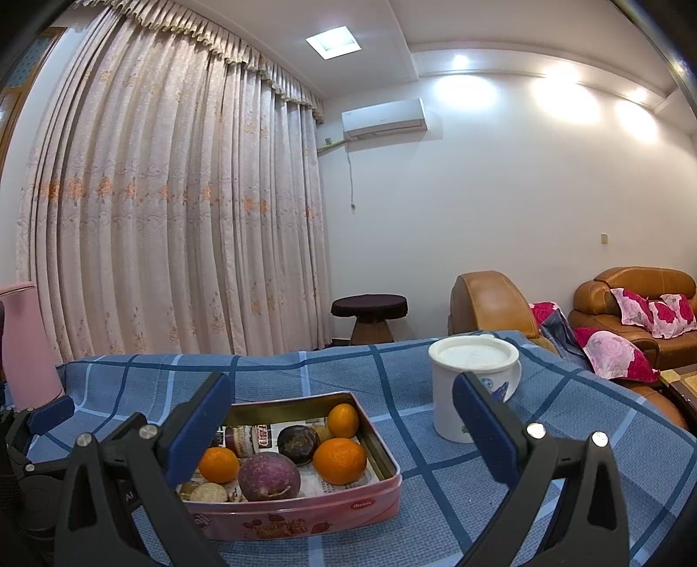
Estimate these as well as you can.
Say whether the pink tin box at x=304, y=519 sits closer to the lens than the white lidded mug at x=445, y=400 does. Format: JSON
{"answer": true}
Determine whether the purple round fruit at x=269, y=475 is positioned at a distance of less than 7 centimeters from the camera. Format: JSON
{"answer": false}
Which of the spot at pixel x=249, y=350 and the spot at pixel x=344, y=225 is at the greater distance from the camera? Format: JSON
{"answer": "spot at pixel x=344, y=225"}
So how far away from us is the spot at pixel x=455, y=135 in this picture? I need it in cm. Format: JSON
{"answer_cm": 198}
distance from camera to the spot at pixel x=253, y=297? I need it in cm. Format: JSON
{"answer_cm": 171}
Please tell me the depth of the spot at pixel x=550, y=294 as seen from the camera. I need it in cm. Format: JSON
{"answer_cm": 191}
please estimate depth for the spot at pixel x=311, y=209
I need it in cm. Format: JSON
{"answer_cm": 234}
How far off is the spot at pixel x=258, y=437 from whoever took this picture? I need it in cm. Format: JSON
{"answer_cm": 26}
